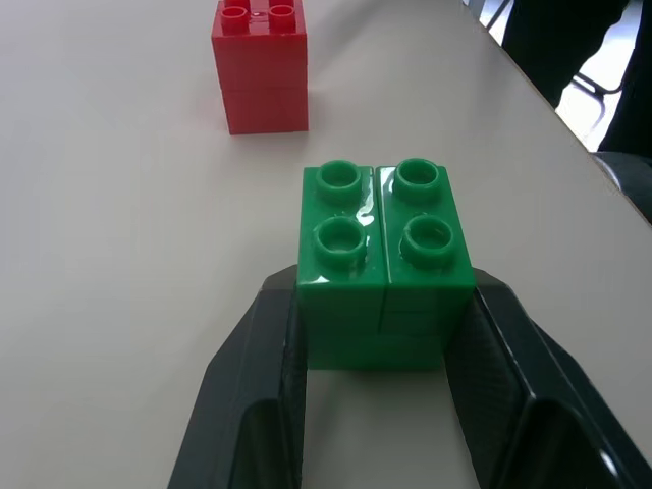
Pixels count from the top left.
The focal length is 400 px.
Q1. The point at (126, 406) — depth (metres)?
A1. 0.091 m.

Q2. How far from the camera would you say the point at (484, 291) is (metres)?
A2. 0.075 m.

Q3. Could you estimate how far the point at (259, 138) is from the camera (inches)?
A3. 6.2 in.

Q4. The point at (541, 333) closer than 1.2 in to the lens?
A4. No.

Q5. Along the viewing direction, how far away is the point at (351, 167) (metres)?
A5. 0.087 m.

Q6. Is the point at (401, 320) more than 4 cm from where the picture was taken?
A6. Yes.

